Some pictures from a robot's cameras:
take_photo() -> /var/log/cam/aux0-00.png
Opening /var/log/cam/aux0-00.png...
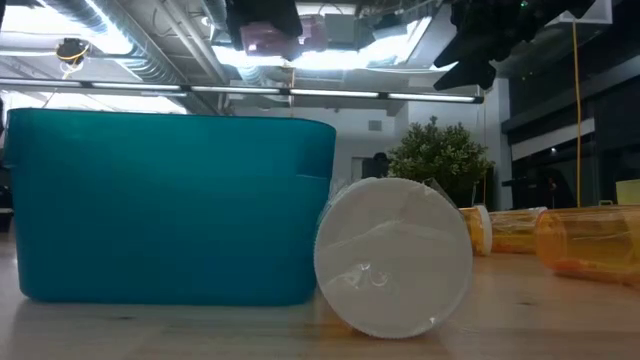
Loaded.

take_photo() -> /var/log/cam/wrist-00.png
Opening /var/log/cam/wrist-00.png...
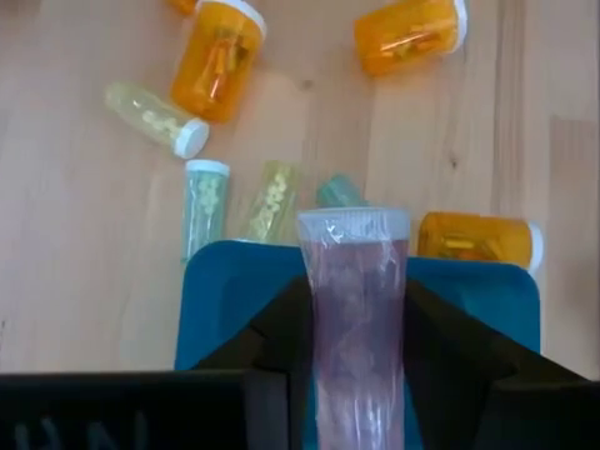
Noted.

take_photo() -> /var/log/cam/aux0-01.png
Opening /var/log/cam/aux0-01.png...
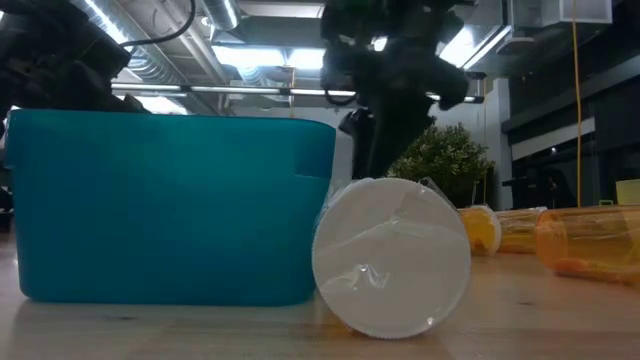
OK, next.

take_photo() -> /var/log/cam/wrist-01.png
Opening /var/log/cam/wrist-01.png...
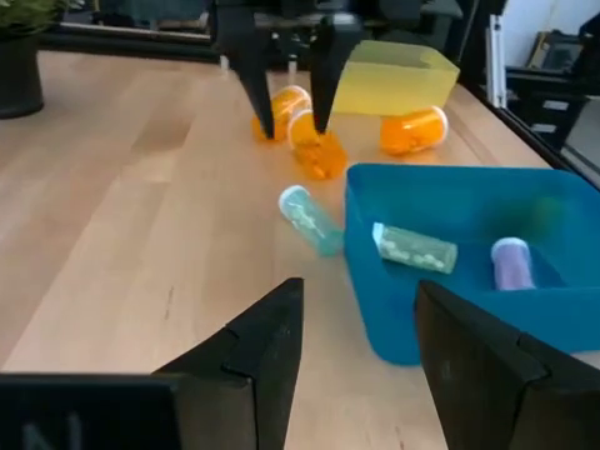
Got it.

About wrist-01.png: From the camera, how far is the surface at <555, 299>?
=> 195 millimeters
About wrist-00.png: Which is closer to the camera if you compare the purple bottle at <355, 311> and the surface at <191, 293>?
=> The purple bottle at <355, 311>
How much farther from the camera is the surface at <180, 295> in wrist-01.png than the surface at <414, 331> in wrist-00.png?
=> 178 millimeters
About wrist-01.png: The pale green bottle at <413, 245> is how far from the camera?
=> 292 millimeters
